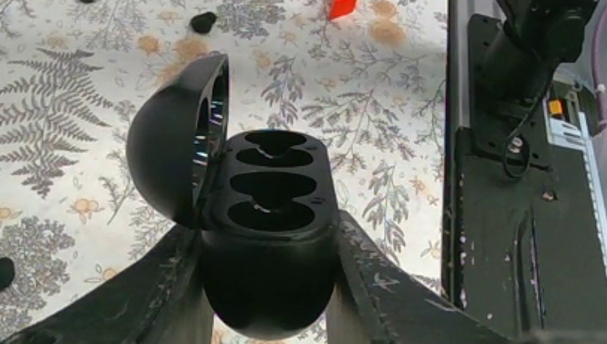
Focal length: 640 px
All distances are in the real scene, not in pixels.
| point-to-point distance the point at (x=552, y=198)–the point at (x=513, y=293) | 10.7 cm. |
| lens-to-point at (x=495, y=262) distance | 50.5 cm. |
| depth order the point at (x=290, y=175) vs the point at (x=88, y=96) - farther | The point at (x=88, y=96). |
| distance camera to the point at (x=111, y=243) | 44.9 cm. |
